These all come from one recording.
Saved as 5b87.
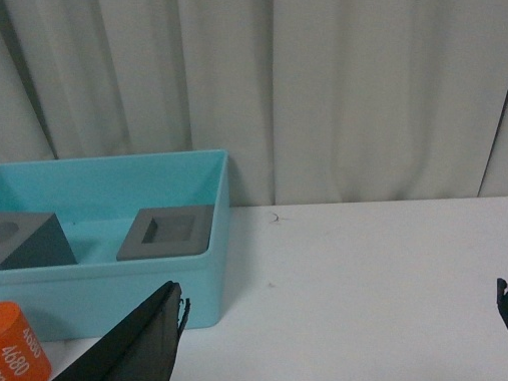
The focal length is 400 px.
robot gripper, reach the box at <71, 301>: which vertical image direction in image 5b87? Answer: down
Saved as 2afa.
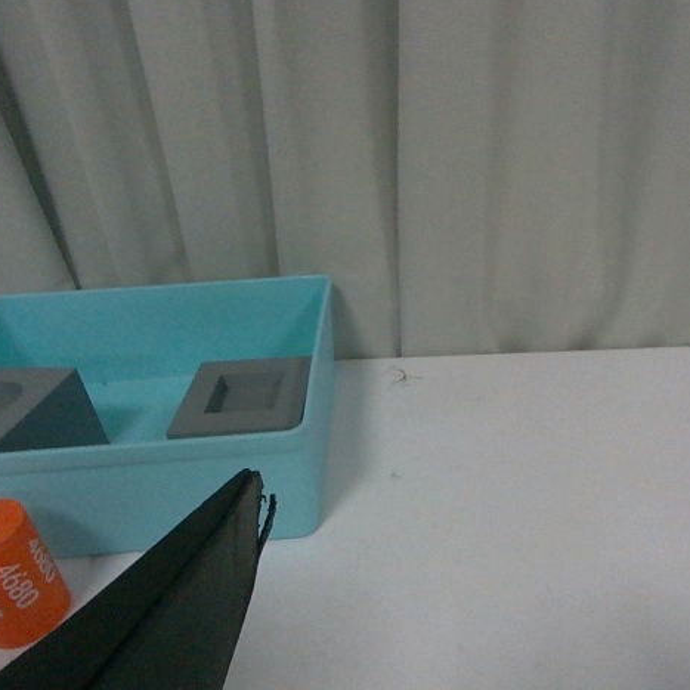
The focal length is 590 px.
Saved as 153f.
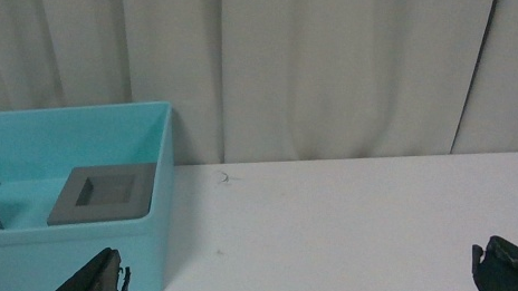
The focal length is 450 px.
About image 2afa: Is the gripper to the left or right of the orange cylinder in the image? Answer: right
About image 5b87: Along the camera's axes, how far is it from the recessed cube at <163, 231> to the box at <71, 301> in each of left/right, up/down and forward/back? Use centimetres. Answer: left by 6.5 centimeters; down by 6.1 centimeters; back by 7.0 centimeters
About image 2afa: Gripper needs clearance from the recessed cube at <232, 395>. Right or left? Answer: right
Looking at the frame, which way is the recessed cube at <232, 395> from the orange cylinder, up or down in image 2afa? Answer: up
